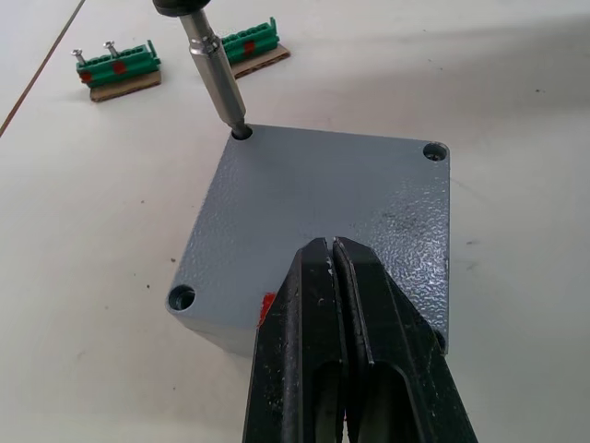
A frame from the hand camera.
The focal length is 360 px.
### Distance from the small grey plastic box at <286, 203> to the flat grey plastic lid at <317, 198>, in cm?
Straight line: 1.0 cm.

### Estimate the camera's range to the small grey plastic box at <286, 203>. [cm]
That's 11.5 cm.

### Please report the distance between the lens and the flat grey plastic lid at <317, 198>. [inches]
4.5 in from the camera.

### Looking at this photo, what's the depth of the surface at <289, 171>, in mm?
Approximately 122 mm.

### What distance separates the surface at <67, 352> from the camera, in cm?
It's 15.1 cm away.

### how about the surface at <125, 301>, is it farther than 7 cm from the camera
yes

